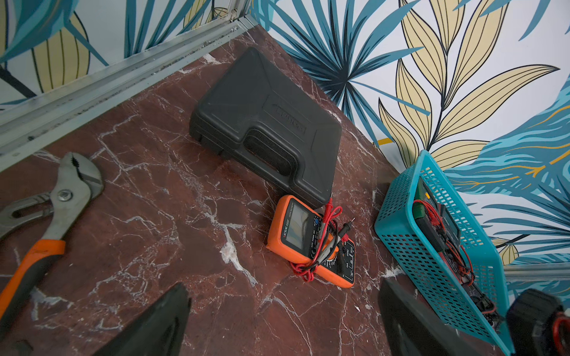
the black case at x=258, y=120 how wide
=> 22.6 cm
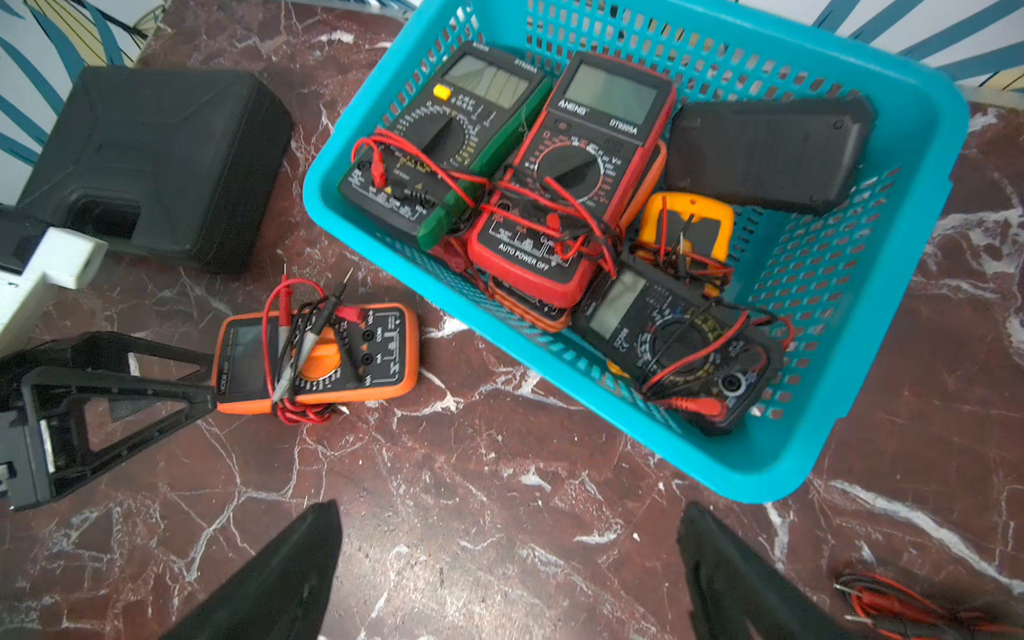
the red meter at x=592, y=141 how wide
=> 8.6 cm
